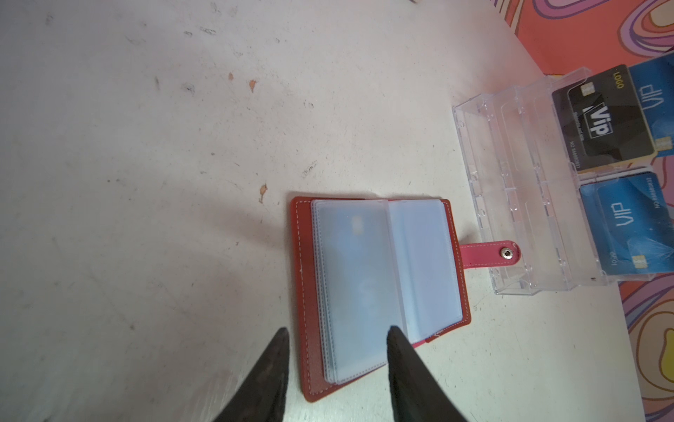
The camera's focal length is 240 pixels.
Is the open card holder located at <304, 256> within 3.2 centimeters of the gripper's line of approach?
Yes.
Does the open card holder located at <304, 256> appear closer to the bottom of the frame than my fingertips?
No.
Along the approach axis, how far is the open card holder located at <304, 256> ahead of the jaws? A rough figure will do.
Only counting the approach direction, the open card holder located at <304, 256> is forward of the fingertip plane by 5 centimeters.
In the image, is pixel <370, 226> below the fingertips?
No.
